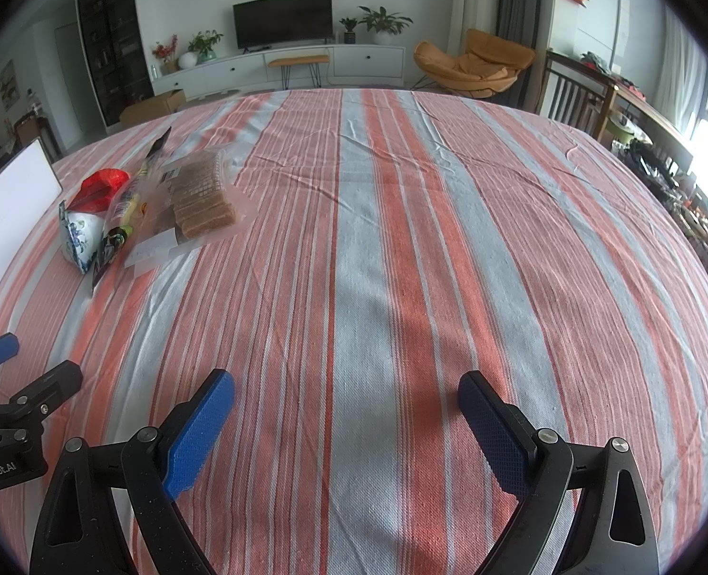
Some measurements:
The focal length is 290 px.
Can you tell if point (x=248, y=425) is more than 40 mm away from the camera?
Yes.
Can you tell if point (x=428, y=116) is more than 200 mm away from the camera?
Yes.
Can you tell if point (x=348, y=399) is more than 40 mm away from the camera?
Yes.
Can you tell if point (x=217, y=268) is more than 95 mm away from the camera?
Yes.
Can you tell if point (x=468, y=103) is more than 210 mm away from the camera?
Yes.
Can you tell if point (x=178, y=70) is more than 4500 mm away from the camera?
No.
